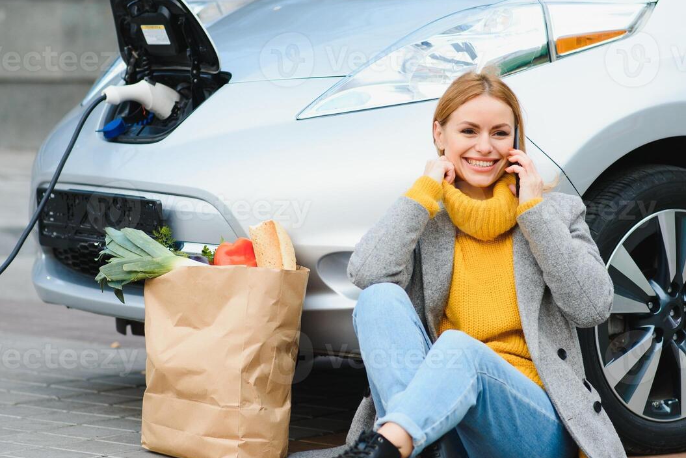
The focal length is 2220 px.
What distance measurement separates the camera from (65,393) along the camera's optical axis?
302 inches

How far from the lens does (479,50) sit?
6.13 metres

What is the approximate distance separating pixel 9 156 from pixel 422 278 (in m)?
12.4

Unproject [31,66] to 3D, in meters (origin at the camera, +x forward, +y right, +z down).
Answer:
(17.88, -2.51, -1.31)

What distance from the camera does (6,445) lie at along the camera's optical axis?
249 inches

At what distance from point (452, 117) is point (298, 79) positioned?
0.85m

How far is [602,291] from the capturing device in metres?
5.41

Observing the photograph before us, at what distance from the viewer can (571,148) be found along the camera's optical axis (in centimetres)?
585

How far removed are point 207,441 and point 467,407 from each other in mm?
969

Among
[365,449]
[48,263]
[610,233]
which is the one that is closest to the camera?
[365,449]

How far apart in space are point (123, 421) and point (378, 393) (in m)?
1.73

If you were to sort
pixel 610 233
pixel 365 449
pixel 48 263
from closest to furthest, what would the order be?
pixel 365 449
pixel 610 233
pixel 48 263

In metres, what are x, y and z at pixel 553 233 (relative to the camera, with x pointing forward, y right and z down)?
(5.35, 0.51, 0.01)

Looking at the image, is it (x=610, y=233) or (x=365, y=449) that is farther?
(x=610, y=233)

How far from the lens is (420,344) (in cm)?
539

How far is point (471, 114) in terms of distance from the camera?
556 centimetres

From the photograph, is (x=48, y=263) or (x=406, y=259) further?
(x=48, y=263)

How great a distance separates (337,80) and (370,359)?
109cm

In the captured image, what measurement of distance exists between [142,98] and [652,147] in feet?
4.96

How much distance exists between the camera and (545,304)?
560 cm

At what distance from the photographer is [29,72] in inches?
705

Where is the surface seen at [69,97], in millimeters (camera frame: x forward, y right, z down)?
(18444, -2277, -1090)

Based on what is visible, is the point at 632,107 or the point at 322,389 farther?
the point at 322,389
